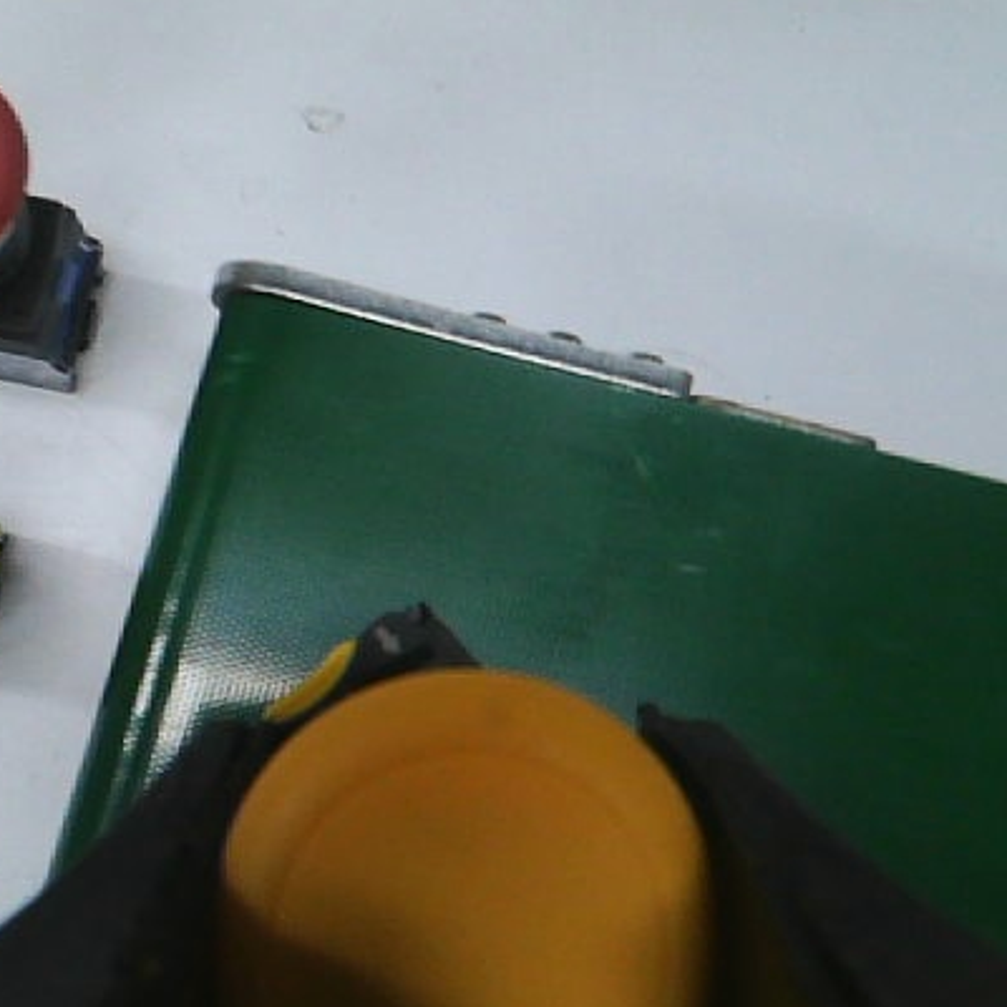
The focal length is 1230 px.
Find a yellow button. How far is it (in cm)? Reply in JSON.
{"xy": [472, 905], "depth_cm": 9.6}
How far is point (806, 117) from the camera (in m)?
0.293
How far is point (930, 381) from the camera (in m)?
0.283
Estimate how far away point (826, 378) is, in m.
0.281
